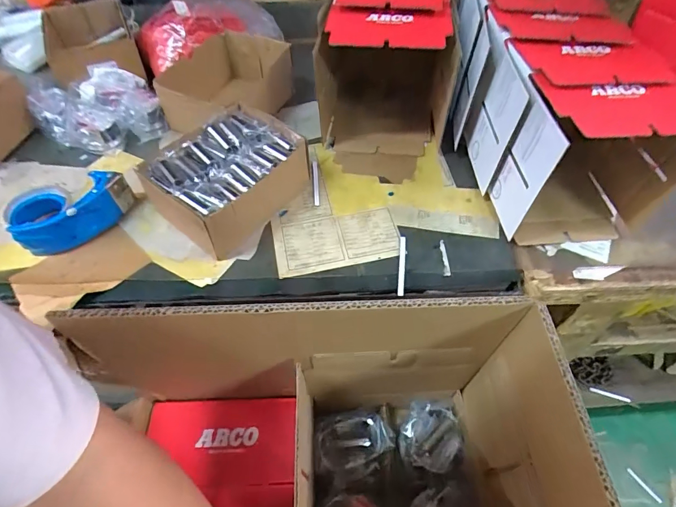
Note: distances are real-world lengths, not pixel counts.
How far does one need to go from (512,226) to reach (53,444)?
1.635 feet

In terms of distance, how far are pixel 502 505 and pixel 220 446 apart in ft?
0.989

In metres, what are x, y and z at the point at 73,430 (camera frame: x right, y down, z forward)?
(-0.146, 0.098, 0.220)

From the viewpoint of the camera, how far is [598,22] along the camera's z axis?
0.579 m

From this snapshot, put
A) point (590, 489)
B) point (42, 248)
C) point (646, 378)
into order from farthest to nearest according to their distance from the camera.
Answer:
point (646, 378) → point (42, 248) → point (590, 489)

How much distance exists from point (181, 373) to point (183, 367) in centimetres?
1.9

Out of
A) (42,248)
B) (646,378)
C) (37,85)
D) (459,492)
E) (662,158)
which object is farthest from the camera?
(646,378)

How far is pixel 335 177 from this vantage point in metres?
0.641

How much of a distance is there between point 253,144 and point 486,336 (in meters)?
0.415

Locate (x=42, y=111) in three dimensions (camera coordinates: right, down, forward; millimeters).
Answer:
(-502, -241, 678)

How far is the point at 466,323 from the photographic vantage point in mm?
326

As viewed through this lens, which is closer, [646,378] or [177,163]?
[177,163]

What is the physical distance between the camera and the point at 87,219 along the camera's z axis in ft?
1.791

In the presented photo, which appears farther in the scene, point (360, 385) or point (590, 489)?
point (360, 385)

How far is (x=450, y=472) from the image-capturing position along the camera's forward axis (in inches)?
17.56

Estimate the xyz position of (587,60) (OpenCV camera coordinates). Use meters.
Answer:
(0.308, -0.239, 0.492)

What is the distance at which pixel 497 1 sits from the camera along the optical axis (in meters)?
0.582

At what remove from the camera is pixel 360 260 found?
548mm

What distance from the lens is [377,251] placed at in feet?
1.815

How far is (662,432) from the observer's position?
112.8 cm

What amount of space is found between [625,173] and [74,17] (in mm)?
1132

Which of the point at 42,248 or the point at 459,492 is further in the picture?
the point at 42,248

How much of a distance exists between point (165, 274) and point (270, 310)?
29.7cm
